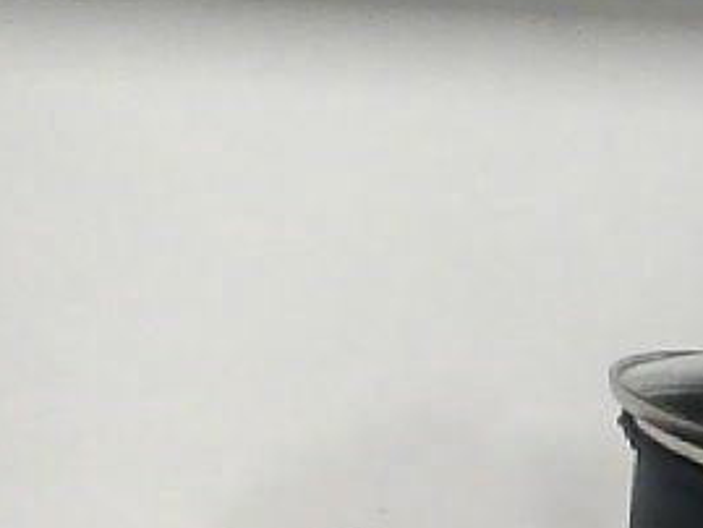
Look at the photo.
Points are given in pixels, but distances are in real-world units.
Between the spot at pixel x=50, y=35 and the spot at pixel x=348, y=142, the distance is 134 mm.
The spot at pixel x=77, y=283 and the spot at pixel x=168, y=288 are 39 mm apart.
The distance from the spot at pixel x=667, y=257 to the spot at pixel x=280, y=213 is 184 mm.
Along the camera's viewing axis, the spot at pixel x=510, y=458 is 612 mm out.
The estimated depth of the spot at pixel x=348, y=142 from the camera is 564 mm.
The scene depth at the spot at pixel x=50, y=35 is 528 mm.
The spot at pixel x=667, y=257 sits 606 mm from the camera.
